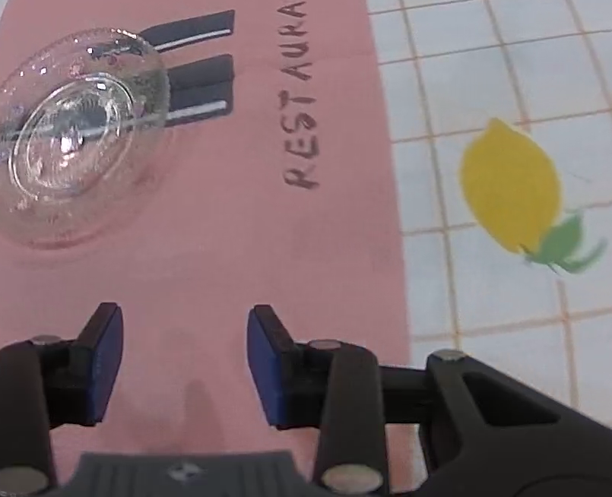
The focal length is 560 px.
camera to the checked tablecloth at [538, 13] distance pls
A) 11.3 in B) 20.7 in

A

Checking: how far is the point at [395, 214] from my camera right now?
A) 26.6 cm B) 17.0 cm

A

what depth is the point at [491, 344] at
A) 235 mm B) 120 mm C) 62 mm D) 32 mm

A

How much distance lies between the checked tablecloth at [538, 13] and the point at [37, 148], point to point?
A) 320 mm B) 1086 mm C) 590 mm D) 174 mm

A

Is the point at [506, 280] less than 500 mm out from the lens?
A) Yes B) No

A

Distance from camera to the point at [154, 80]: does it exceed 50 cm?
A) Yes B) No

B

